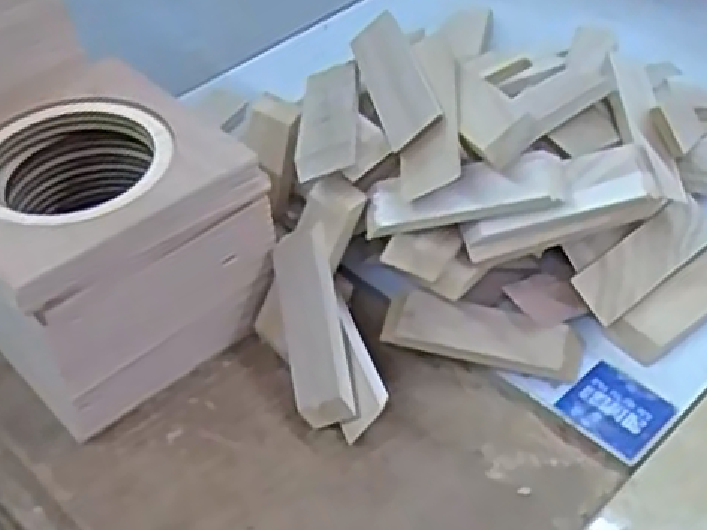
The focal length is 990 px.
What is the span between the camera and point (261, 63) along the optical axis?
724 mm

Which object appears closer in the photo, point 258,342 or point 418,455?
point 418,455

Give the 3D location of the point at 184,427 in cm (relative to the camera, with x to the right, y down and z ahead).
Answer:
(-8.2, 7.9, 49.2)

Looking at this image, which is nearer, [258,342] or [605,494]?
[605,494]

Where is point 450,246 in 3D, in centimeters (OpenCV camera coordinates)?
(4.7, -0.9, 48.0)

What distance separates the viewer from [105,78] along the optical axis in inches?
21.25

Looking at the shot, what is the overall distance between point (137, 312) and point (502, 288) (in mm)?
182

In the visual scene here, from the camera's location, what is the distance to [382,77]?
0.544m

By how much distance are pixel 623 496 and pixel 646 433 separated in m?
0.038

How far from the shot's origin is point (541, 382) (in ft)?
1.583

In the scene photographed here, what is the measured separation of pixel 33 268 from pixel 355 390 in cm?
15.5

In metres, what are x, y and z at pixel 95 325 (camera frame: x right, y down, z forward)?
(-0.115, 0.027, 0.448)

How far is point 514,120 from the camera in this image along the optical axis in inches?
17.89

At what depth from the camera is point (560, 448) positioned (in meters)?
0.464

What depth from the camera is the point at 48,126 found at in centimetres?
49.8

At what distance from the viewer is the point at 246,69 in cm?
71.8

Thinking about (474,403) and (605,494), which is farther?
(474,403)

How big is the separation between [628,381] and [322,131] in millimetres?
195

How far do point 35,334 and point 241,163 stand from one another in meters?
0.116

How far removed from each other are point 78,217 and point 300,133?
120mm

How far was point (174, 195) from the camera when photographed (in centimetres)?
44.2
